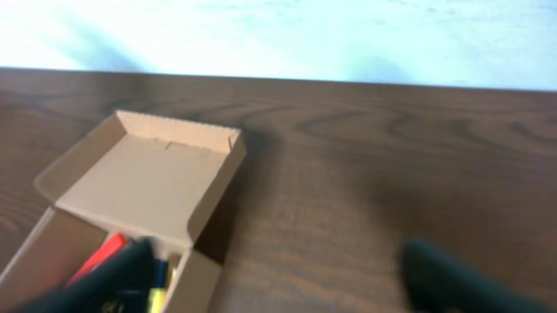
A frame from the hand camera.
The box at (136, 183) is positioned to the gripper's left.
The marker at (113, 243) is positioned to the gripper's left.
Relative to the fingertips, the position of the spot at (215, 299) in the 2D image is lower.
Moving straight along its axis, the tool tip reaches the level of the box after 22 cm.
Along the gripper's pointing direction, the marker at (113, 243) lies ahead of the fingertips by 20 cm.
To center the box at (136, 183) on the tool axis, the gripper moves 17 cm left and 10 cm down.
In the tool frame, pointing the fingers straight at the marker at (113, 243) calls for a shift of 20 cm left and 17 cm down.
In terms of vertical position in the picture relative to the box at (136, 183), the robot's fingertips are further down.
